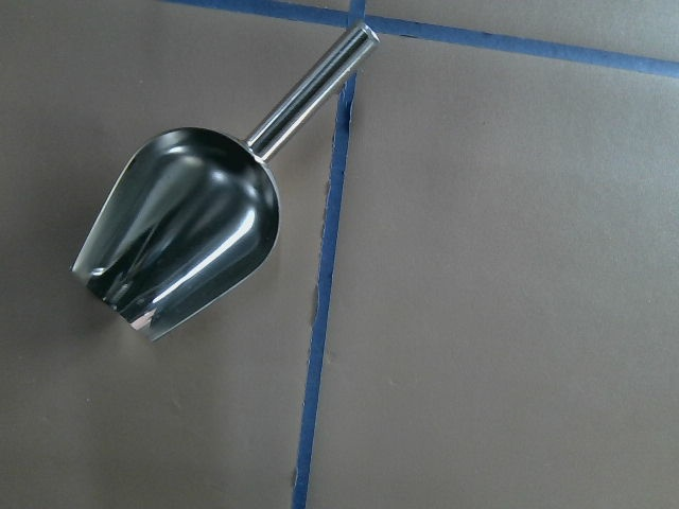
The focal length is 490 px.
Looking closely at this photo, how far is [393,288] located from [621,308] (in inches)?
6.67

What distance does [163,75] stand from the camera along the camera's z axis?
0.317 meters

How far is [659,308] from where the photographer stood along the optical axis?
36.0 cm

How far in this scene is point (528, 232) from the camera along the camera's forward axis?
34.6 centimetres

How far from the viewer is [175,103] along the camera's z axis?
319 mm

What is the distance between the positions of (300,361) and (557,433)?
0.200 m

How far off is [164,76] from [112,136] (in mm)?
51

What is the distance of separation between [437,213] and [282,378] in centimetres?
15.9

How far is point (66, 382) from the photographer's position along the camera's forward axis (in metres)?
0.337

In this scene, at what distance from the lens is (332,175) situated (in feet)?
1.089

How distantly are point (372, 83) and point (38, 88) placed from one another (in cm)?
21.5

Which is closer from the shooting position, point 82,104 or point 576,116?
point 82,104

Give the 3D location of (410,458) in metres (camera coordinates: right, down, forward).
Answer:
(0.051, 0.152, 0.361)

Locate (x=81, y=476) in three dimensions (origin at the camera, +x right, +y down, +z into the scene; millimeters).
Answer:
(-184, 159, 346)

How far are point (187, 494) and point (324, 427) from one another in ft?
0.360

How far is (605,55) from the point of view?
1.095 feet

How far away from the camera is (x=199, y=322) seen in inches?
13.33

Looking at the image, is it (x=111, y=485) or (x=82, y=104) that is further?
(x=111, y=485)

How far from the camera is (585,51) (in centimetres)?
33.3

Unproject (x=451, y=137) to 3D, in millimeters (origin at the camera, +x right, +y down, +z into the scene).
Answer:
(75, -79, 334)

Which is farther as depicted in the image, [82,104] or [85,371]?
[85,371]
